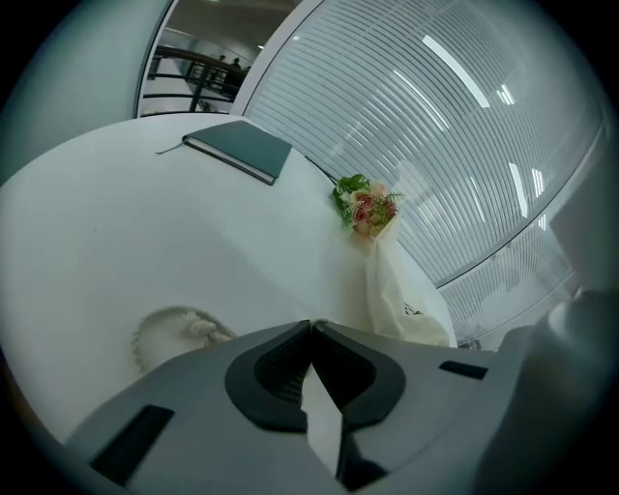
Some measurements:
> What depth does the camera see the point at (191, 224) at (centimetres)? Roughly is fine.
10 centimetres
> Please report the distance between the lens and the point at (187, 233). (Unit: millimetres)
96 millimetres
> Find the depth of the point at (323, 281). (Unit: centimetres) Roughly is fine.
15 centimetres
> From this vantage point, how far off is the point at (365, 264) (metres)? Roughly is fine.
0.23 metres
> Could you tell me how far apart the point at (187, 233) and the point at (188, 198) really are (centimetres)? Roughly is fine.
4 centimetres
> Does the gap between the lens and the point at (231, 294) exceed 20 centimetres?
Nope
